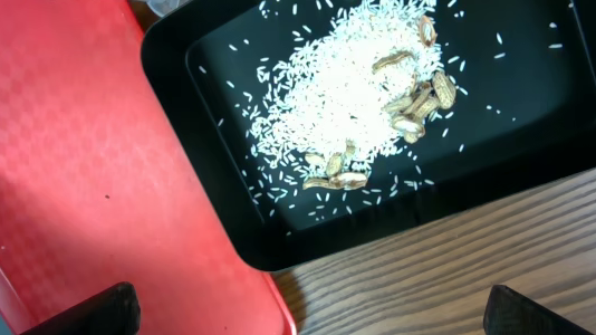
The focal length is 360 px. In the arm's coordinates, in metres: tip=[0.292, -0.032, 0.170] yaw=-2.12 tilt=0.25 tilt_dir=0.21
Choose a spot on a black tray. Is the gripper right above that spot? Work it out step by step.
Black tray: pixel (580, 93)
Where the gripper would land: (355, 158)
Error right in the image ≈ 0.141 m
Error up in the image ≈ 0.050 m
Image right, in the arm's axes = (cos(yaw), sin(yaw)) = (cos(-2.12), sin(-2.12)) = (-0.522, -0.853)
Image up, in the arm's axes = (-sin(yaw), cos(yaw)) = (0.853, -0.522)
Move = error right · image right + error up · image up = 0.141 · (-0.522, -0.853) + 0.050 · (0.853, -0.522) = (-0.031, -0.146) m
Goal = tip + move = (0.292, -0.032) + (-0.031, -0.146) = (0.261, -0.178) m
Length of the move = √((-0.031)² + (-0.146)²) = 0.149 m
Lined up (within 0.02 m)? 0.149 ≥ 0.02, so no
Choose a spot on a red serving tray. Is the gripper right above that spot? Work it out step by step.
Red serving tray: pixel (83, 201)
Where the gripper would land: (355, 158)
Error right in the image ≈ -0.243 m
Error up in the image ≈ -0.053 m
Image right, in the arm's axes = (cos(yaw), sin(yaw)) = (cos(-2.12), sin(-2.12)) = (-0.522, -0.853)
Image up, in the arm's axes = (-sin(yaw), cos(yaw)) = (0.853, -0.522)
Move = error right · image right + error up · image up = -0.243 · (-0.522, -0.853) + (-0.053) · (0.853, -0.522) = (0.082, 0.235) m
Goal = tip + move = (0.292, -0.032) + (0.082, 0.235) = (0.374, 0.203) m
Length of the move = √(0.082² + 0.235²) = 0.249 m
Lined up (within 0.02 m)? 0.249 ≥ 0.02, so no
